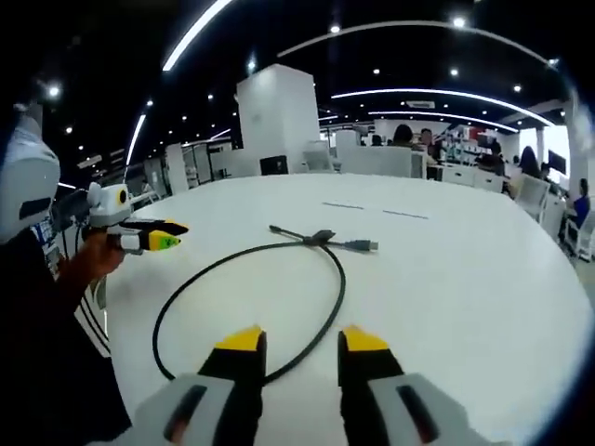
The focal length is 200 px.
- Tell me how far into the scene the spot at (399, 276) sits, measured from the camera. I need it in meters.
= 0.226
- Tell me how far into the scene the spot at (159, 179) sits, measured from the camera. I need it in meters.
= 5.530
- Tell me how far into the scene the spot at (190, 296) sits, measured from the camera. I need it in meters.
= 0.233
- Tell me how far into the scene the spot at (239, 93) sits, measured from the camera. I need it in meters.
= 2.732
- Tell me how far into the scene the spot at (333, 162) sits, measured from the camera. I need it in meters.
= 2.602
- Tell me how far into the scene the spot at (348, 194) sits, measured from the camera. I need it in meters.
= 0.613
